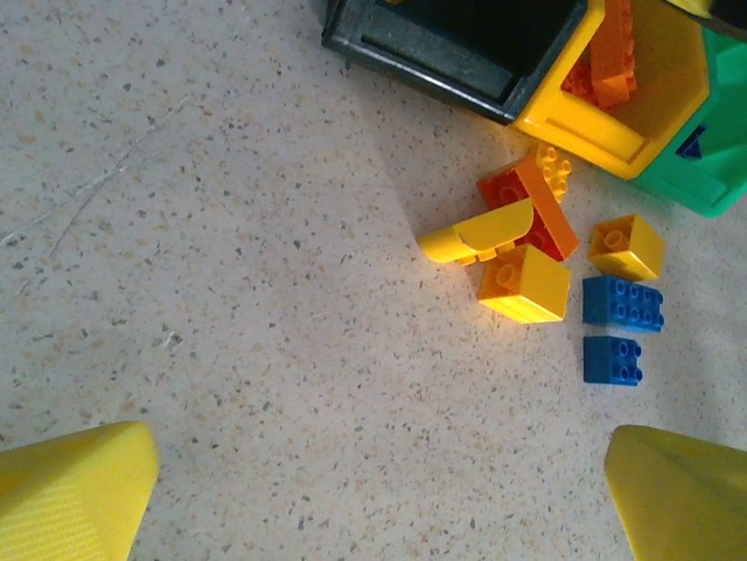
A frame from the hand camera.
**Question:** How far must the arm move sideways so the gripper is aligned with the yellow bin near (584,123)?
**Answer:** Right by 124 mm.

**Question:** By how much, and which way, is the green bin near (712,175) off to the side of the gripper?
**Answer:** Right by 258 mm.

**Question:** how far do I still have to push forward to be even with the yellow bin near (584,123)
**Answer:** 226 mm.

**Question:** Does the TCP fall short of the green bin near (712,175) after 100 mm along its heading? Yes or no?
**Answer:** Yes.

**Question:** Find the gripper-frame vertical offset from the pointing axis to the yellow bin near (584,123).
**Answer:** Up by 32 mm.

